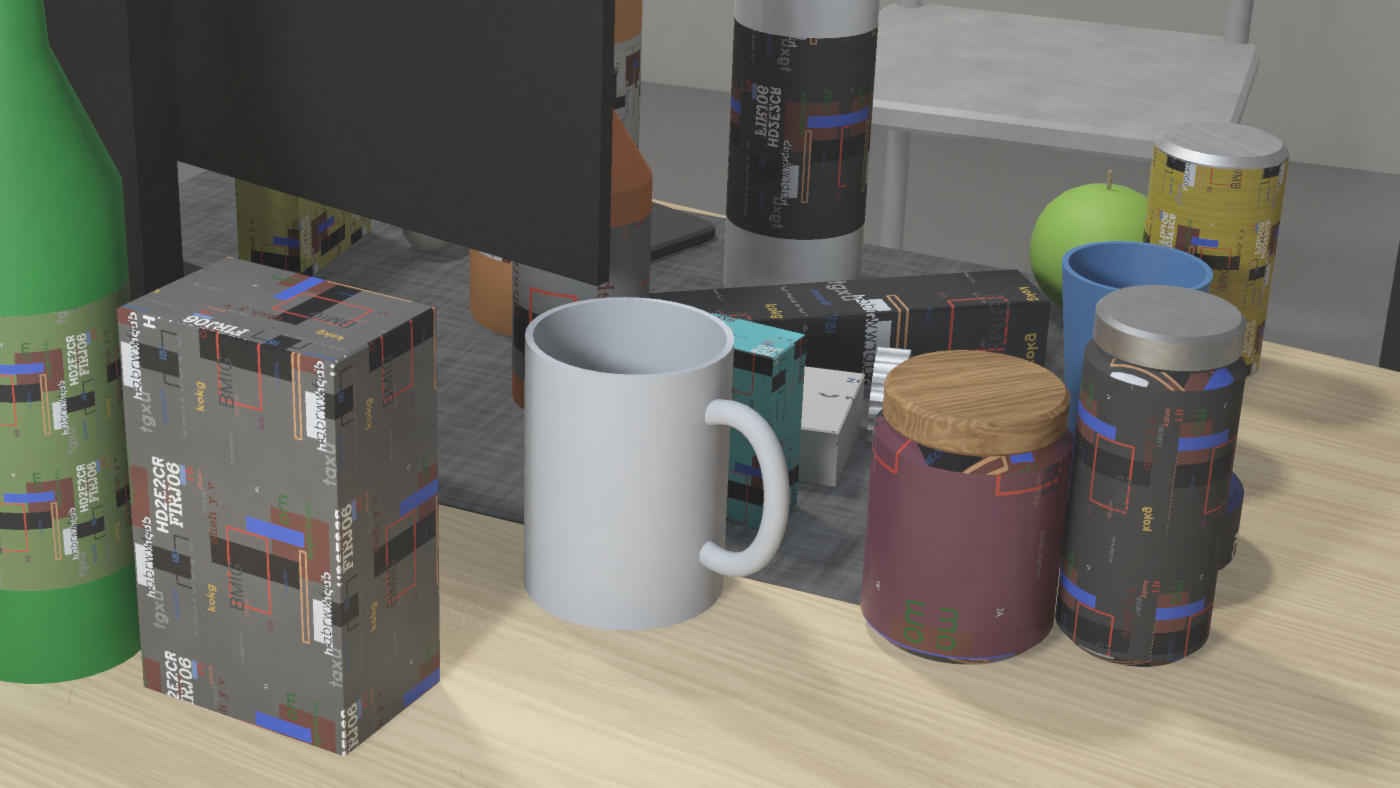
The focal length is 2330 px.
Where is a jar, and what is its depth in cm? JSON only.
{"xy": [966, 506], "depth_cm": 88.4}
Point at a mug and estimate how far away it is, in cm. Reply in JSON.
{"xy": [636, 463], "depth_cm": 90.4}
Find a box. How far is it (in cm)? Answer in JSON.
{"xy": [284, 498], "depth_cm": 81.3}
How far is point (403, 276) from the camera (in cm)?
128.1
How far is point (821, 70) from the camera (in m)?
1.203
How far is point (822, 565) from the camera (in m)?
0.990
